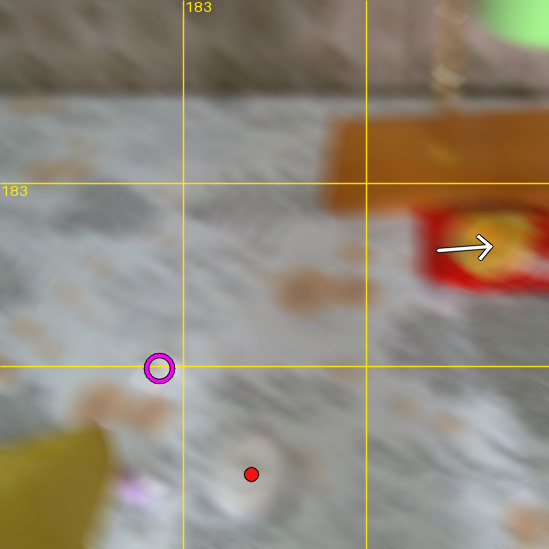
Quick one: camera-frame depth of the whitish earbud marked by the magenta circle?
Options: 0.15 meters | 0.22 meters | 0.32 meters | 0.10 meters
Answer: 0.32 meters
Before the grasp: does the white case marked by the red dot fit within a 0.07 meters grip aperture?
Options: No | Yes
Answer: Yes
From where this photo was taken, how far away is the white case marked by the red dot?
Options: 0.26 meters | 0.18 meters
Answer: 0.26 meters
